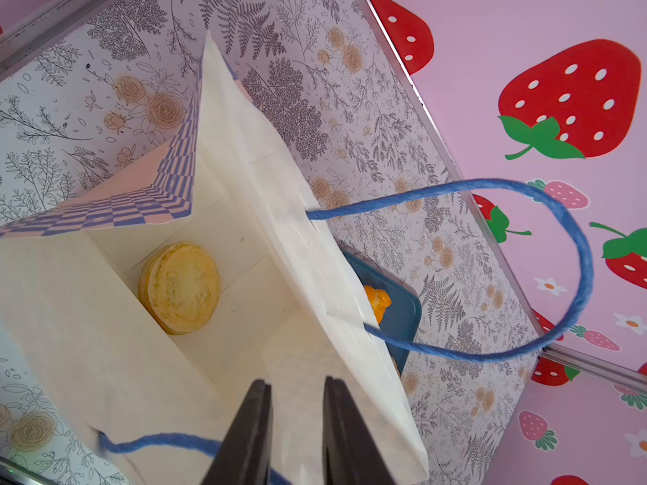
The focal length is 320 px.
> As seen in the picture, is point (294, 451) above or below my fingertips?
below
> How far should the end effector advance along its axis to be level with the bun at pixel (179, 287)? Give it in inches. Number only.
8.2
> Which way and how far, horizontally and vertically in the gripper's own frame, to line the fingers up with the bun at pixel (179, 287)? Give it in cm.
left: 13.0, then down: 13.7
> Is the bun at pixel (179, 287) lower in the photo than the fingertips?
no
